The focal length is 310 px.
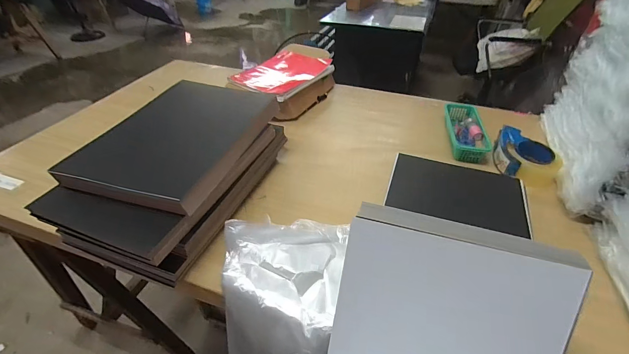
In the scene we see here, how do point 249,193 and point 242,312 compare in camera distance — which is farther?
point 249,193

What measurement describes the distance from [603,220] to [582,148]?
16.7cm

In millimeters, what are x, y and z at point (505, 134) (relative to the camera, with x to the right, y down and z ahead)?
(486, -109, 776)

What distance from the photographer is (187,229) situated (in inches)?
19.49

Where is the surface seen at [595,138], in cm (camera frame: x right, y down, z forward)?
(55.9, -7.7, 61.0)

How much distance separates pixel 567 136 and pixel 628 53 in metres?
0.22

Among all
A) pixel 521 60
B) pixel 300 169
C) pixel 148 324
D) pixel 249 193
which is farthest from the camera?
pixel 521 60

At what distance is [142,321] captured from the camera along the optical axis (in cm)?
120.2

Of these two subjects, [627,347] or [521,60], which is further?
[521,60]

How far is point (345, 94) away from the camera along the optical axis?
3.573 feet

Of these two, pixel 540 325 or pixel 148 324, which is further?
pixel 148 324

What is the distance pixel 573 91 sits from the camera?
2.569 ft

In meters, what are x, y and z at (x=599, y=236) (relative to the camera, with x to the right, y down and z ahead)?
(0.538, 0.113, 0.578)

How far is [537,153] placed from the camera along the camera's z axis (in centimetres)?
73.0

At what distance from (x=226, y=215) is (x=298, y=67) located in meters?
0.67

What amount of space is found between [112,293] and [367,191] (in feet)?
3.57

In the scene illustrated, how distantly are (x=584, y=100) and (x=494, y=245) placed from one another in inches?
23.14

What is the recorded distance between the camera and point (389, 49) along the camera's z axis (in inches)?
99.61

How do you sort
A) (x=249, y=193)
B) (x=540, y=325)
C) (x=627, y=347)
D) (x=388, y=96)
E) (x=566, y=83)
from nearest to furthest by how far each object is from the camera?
(x=540, y=325), (x=627, y=347), (x=249, y=193), (x=566, y=83), (x=388, y=96)

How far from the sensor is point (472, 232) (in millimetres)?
360

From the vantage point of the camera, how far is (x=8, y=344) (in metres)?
1.42

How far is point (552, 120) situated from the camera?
0.86m

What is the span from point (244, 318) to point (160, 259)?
153mm
